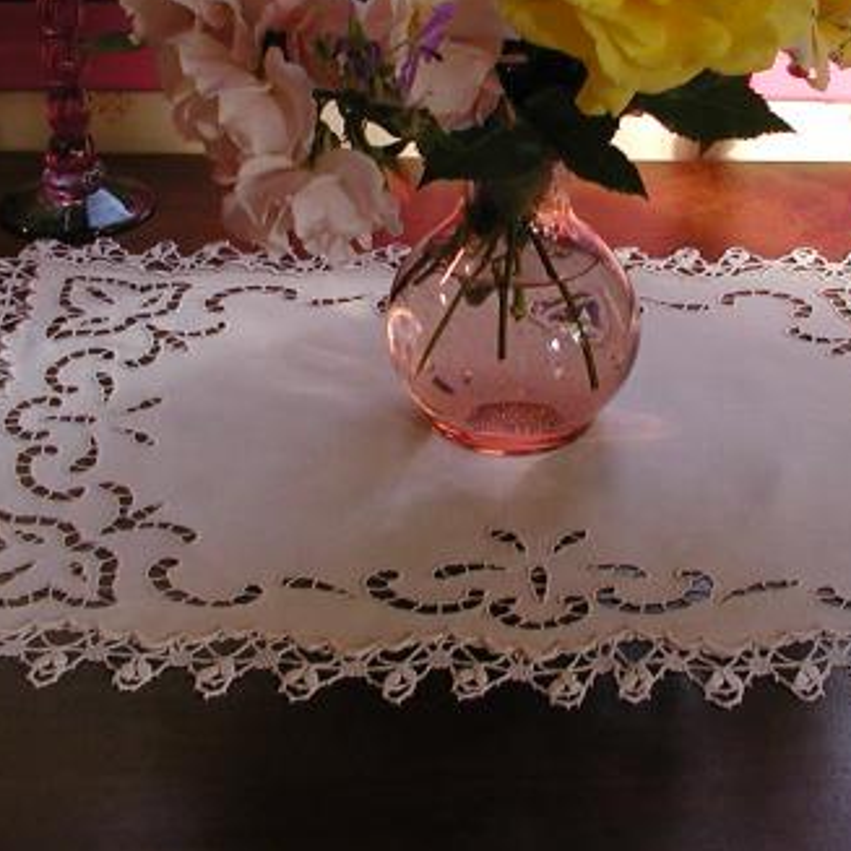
(1) Depth to the round glass vase located at <513, 318>, please.
A: 222.7 cm
B: 108.0 cm
Solution: B: 108.0 cm
(2) Depth to the lace doily, please.
A: 61.1 cm
B: 301.2 cm
C: 104.0 cm
D: 177.0 cm
Solution: C: 104.0 cm
(3) Depth to the point at <105, 243>, please.
A: 276.9 cm
B: 131.7 cm
Solution: B: 131.7 cm
(4) Depth to the point at <448, 563>, please.
A: 104.0 cm
B: 55.3 cm
Solution: A: 104.0 cm
(5) Depth to the point at <493, 357>, please.
A: 109.6 cm
B: 205.3 cm
C: 58.5 cm
Solution: A: 109.6 cm
(6) Depth to the point at <797, 566>, please.
A: 280.8 cm
B: 170.9 cm
C: 461.2 cm
D: 104.1 cm
Solution: D: 104.1 cm
(7) Next, the distance between the round glass vase located at <513, 318> and the lace doily located at <524, 566>.
A: 35.6 cm
B: 65.4 cm
C: 19.3 cm
D: 10.5 cm
Solution: D: 10.5 cm
